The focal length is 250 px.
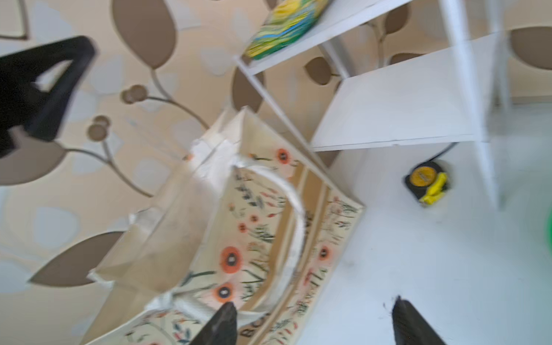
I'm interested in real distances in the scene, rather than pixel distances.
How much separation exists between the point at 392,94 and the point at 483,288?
1.008 ft

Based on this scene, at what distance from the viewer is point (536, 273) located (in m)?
0.26

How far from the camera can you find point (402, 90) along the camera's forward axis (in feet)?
1.28

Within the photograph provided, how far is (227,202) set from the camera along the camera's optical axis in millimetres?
319

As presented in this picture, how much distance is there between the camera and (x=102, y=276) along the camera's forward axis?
34.6 centimetres

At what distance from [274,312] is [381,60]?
0.59 m

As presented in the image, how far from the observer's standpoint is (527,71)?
0.38 meters

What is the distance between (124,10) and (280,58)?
1.007 feet

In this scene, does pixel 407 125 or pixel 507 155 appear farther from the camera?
pixel 507 155

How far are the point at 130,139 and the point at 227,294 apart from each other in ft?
1.10

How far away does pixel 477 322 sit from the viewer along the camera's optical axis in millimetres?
279

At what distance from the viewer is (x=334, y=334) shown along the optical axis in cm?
39.7

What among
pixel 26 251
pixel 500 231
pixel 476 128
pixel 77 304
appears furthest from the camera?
pixel 77 304

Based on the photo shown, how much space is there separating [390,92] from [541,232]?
11.46 inches

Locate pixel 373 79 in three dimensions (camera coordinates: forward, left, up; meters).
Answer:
(0.474, -0.199, 0.177)

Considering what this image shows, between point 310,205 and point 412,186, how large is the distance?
0.628ft

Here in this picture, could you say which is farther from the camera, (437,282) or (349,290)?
(349,290)

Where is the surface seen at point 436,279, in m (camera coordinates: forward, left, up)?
(0.339, -0.243, -0.152)

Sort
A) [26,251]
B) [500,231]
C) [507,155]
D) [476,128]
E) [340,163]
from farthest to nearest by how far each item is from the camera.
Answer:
[340,163]
[26,251]
[507,155]
[500,231]
[476,128]

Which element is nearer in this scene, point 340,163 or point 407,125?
point 407,125

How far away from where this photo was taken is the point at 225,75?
0.56 meters

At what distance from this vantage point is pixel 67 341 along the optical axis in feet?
1.68

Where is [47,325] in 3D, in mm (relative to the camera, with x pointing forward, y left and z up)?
(494, 384, -247)
